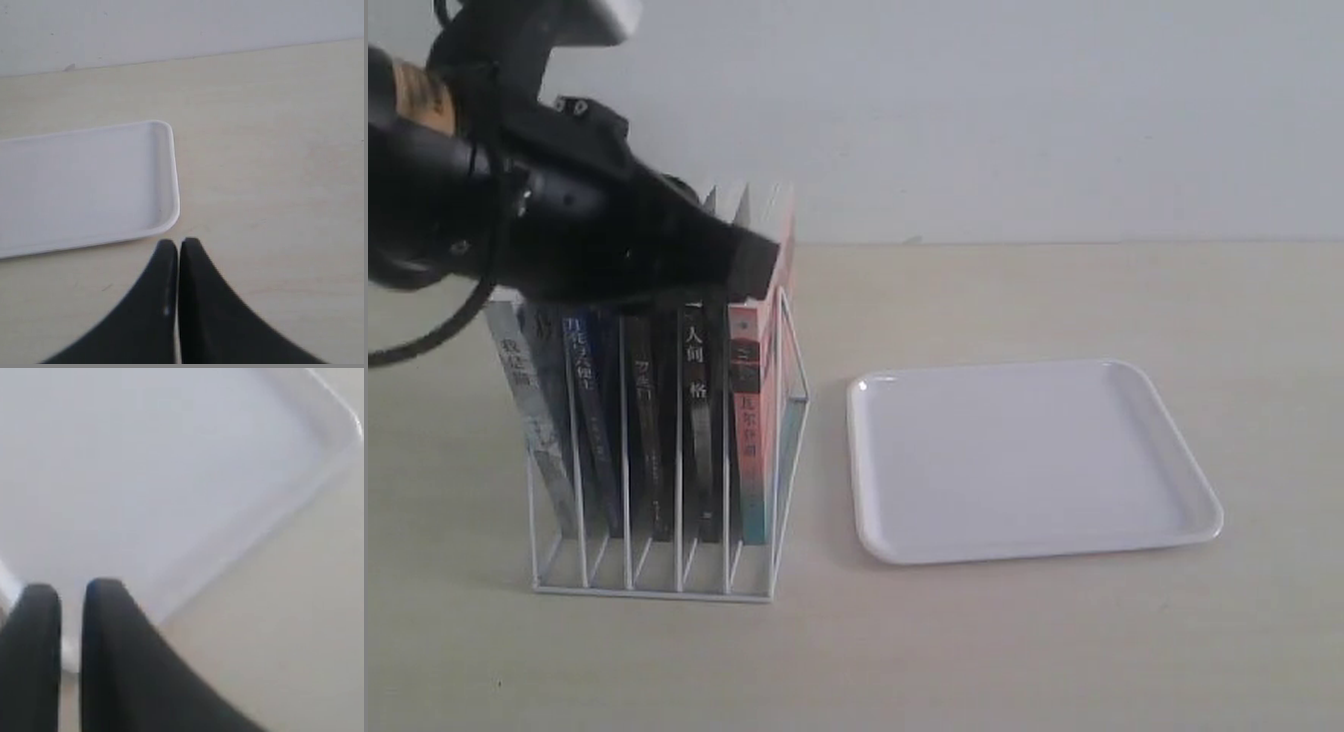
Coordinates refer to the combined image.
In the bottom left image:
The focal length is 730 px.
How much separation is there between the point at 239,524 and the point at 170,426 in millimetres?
74

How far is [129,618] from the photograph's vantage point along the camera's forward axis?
4.05 inches

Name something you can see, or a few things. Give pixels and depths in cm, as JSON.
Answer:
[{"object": "tray", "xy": [119, 434], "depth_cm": 43.6}]

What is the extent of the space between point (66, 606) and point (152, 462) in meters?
0.105

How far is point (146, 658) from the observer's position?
92 millimetres

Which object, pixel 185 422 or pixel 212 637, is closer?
pixel 212 637

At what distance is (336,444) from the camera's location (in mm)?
477

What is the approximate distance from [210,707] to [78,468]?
34.8 centimetres

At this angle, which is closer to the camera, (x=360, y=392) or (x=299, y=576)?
(x=299, y=576)

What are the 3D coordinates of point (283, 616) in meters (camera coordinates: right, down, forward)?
(0.055, 0.036, 0.424)

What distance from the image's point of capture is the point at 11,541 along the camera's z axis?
1.283 ft

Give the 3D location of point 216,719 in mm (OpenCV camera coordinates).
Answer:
(3, 17, 79)

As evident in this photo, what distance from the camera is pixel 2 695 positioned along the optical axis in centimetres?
8.0

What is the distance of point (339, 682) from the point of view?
42.0cm

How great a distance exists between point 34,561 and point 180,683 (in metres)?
0.314

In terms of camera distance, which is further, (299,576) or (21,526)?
(299,576)

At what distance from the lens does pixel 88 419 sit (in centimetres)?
43.3

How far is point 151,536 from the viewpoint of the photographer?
0.417 meters
